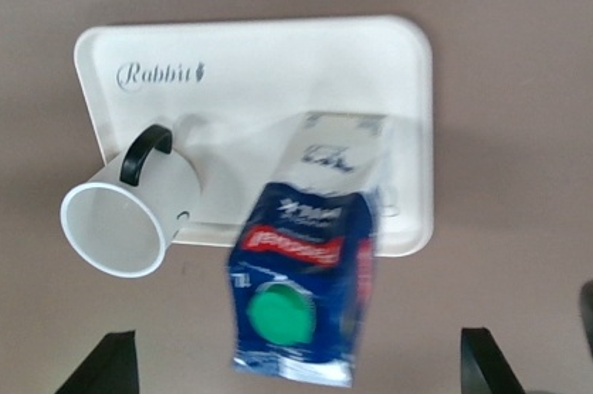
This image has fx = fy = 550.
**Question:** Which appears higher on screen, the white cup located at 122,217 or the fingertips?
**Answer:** the white cup located at 122,217

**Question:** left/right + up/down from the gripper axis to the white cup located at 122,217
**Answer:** 176 millimeters to the left, 48 millimeters down

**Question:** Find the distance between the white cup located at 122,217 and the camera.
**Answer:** 488 millimeters

